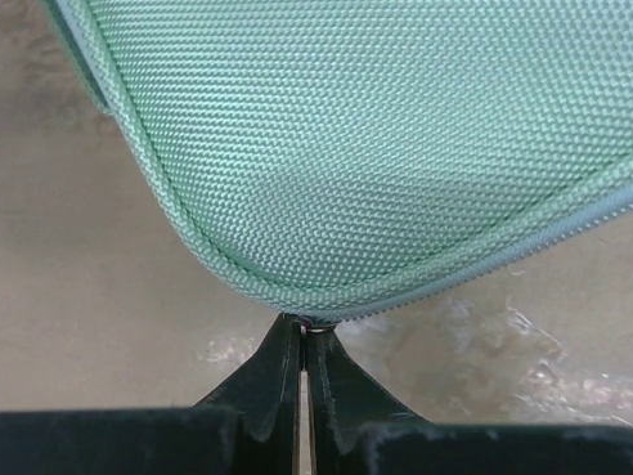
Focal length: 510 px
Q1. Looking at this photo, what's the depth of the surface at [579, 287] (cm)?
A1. About 18.0 cm.

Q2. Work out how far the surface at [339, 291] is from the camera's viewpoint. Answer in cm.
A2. Somewhere near 10.8 cm.

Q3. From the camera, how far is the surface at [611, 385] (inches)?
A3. The surface at [611, 385] sits about 7.0 in away.

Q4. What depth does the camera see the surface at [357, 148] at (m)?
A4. Approximately 0.110 m.

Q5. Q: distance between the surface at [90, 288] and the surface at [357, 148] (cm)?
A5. Somewhere around 16.7 cm.

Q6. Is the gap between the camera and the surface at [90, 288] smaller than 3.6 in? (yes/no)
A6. no

